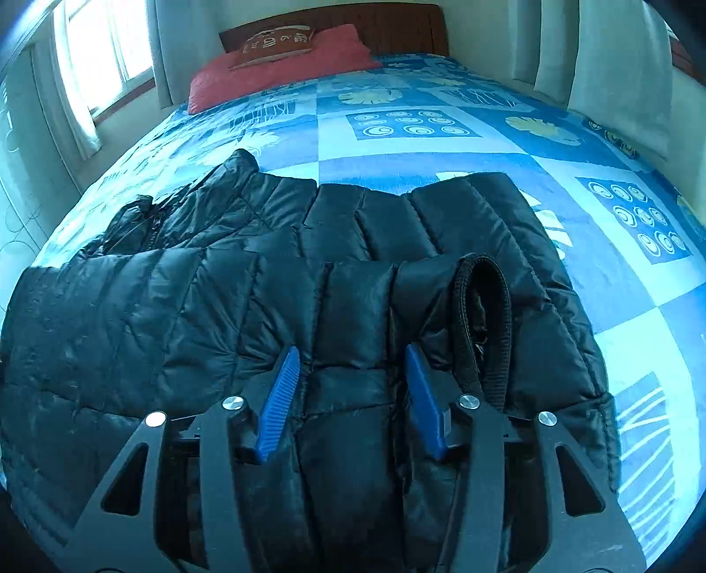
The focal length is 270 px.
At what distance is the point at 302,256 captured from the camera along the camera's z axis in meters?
0.142

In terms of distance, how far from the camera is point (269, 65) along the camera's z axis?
2.466 ft

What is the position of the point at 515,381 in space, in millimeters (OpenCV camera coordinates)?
(65, 39, 92)

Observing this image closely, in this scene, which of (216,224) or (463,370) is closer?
(463,370)

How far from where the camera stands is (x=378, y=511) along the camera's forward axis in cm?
7.4

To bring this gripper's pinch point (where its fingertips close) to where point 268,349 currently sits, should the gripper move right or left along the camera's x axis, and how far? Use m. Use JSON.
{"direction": "left", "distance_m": 0.039}

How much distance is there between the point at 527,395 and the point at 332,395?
8.1cm

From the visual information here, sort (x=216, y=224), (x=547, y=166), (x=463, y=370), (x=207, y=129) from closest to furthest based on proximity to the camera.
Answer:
1. (x=463, y=370)
2. (x=216, y=224)
3. (x=547, y=166)
4. (x=207, y=129)

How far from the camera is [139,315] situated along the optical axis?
11.3 cm

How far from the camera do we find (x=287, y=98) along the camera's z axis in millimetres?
551

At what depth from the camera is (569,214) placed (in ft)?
0.589

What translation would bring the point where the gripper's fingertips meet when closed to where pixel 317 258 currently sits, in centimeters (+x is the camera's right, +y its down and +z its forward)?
(-2.0, -5.0, 1.1)

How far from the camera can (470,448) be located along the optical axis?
52 mm

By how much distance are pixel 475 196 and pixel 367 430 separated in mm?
136

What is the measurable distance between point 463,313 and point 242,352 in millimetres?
96

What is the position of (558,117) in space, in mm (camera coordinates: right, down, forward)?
(416, -343, 355)

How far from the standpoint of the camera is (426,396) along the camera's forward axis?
0.078m

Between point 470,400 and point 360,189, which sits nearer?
point 470,400

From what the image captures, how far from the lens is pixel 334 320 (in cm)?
11.6

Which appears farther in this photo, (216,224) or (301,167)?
(301,167)

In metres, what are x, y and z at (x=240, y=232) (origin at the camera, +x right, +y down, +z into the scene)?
(-0.079, -0.037, 0.176)

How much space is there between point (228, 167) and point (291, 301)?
178 mm

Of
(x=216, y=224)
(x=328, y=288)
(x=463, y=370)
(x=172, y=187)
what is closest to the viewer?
(x=463, y=370)

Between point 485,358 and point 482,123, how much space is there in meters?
0.376

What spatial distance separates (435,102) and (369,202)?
39.3cm

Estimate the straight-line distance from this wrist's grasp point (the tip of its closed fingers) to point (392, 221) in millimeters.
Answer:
83

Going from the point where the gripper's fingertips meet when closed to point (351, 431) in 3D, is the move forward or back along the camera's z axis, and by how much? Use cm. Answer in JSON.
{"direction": "back", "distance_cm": 3.4}
